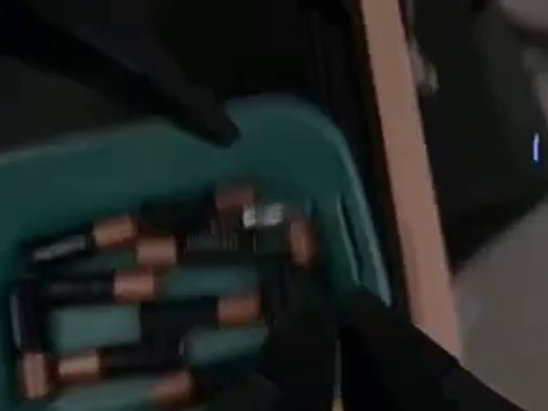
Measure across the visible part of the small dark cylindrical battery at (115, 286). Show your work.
Physical size ≈ 5.1 cm
Opposite edges: (38, 289), (158, 285)
Size in pixels = √((158 - 38)² + (289 - 285)²) = 120 px
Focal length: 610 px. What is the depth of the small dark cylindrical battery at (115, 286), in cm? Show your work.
Depth = focal length × physical size / size in pixels = 610 × 5.1 / 120 = 25.9 cm
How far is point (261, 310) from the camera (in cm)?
25.1
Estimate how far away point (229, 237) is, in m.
0.26
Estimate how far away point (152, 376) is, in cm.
24.7
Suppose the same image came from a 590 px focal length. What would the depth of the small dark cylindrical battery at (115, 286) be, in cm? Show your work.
Depth = focal length × physical size / size in pixels = 590 × 5.1 / 120 = 25.1 cm
